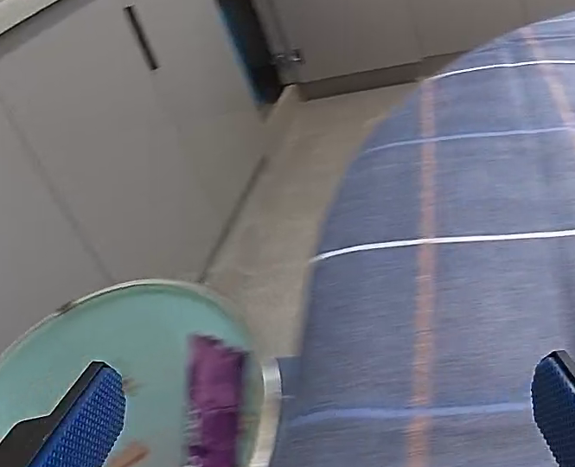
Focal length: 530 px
I want to know how far pixel <534, 276> is from the camera. Measure in mm.
210 mm
Which one is more distant from the lens: the blue plaid tablecloth at pixel <503, 254> or the spot at pixel <88, 332>?
The spot at pixel <88, 332>
distance from camera to pixel <140, 67> (mm)?
1050 mm
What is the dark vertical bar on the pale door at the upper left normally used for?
Pulling the door open
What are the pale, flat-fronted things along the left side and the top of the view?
Cabinets
What is the depth value of the purple wrapper at pixel <214, 410> (mm)?
297 mm
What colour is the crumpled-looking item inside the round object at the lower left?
Purple
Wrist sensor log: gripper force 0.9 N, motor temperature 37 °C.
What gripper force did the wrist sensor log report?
0.9 N
